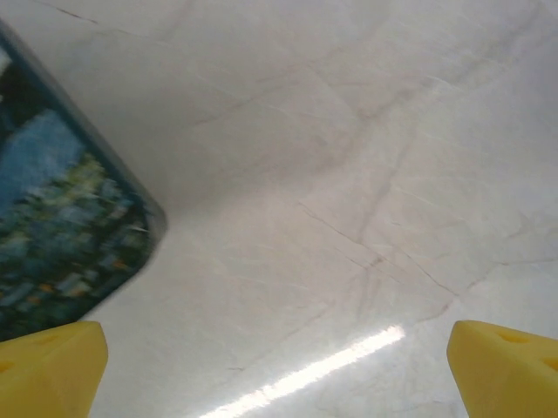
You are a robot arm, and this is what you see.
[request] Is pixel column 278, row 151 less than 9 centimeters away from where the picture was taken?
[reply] No.
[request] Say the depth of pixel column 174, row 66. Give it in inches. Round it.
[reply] Pixel column 174, row 66 sits 7 inches from the camera.
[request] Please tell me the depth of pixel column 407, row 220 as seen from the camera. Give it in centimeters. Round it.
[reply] Measured from the camera, pixel column 407, row 220 is 20 centimeters away.
